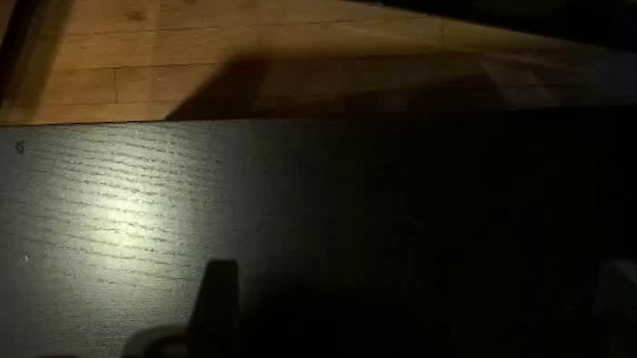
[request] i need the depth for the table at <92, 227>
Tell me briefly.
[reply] In camera coordinates, the table at <92, 227> has a depth of 494 mm.
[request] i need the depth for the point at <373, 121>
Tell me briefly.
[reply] In camera coordinates, the point at <373, 121> has a depth of 486 mm.
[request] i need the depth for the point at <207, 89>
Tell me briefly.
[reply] In camera coordinates, the point at <207, 89> has a depth of 1212 mm.
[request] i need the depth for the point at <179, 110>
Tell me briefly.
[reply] In camera coordinates, the point at <179, 110> has a depth of 1219 mm.
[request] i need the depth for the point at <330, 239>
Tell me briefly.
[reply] In camera coordinates, the point at <330, 239> has a depth of 493 mm.
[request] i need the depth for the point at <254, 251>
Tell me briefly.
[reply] In camera coordinates, the point at <254, 251> has a depth of 494 mm.
